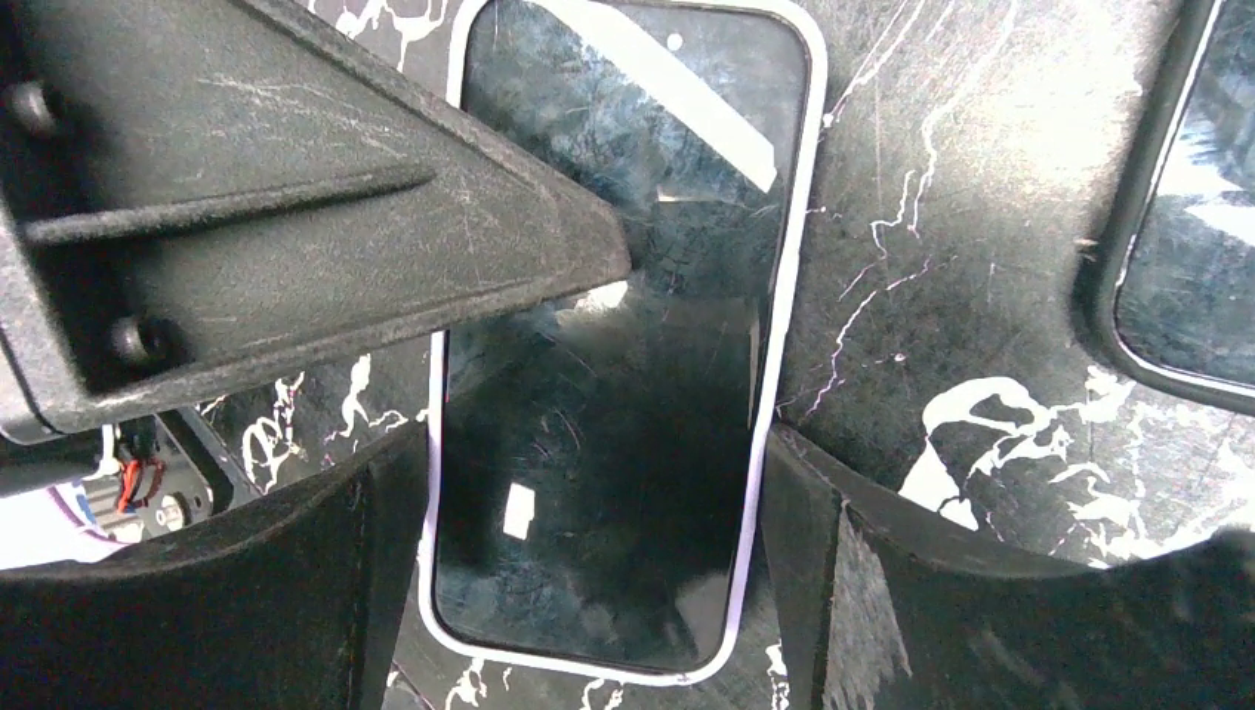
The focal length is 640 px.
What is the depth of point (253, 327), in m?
0.094
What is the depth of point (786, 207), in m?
0.131
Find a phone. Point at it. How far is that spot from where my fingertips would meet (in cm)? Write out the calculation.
Where the fingertips would meet: at (594, 437), depth ≈ 14.9 cm
Phone: at (1169, 306), depth ≈ 10.3 cm
Forward = object depth - fingertip depth = 10.3 - 14.9 = -4.6 cm
Right of the fingertips ≈ 9.6 cm
Down from the fingertips ≈ -2.6 cm
Straight-line distance = sqrt(forward^2 + right^2 + down^2) = sqrt((-4.6)^2 + 9.6^2 + (-2.6)^2) = 11.0 cm
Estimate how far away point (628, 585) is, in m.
0.147
